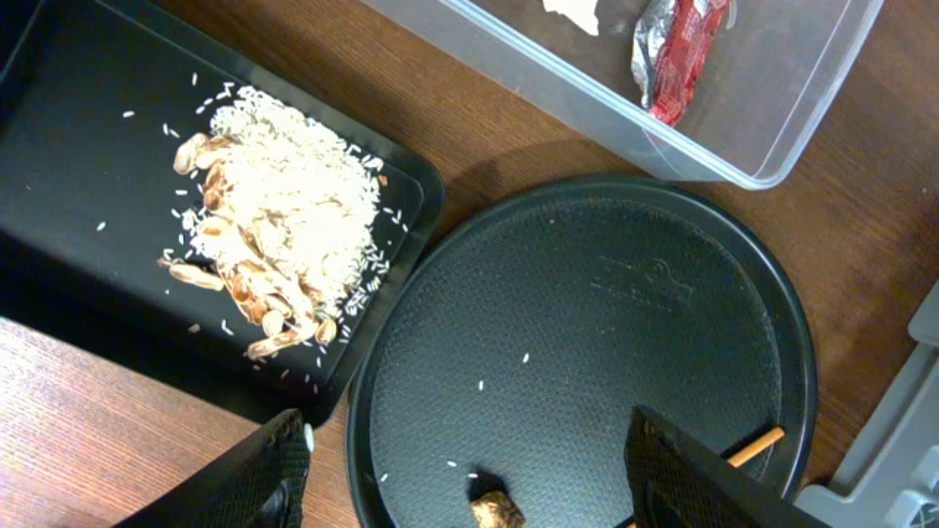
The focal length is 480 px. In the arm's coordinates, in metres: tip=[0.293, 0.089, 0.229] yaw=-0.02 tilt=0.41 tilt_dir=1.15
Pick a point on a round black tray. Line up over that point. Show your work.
Round black tray: at (602, 299)
Where the gripper would land: (409, 288)
Offset right in the image ≈ 0.142 m
Offset up in the image ≈ -0.011 m
Image right, in the arm's axes = (cos(yaw), sin(yaw)) = (cos(-0.02), sin(-0.02)) = (1.000, -0.020)
Image up, in the arm's axes = (-sin(yaw), cos(yaw)) = (0.020, 1.000)
Move = offset right × image right + offset up × image up = 0.142 × (1.000, -0.020) + (-0.011) × (0.020, 1.000) = (0.142, -0.014) m
Target = tip + move = (0.293, 0.089) + (0.142, -0.014) = (0.435, 0.075) m
Length of the move = √(0.142² + (-0.014)²) = 0.143 m
Lined up before moving (within 0.02 m)? 0.143 ≥ 0.02, so no
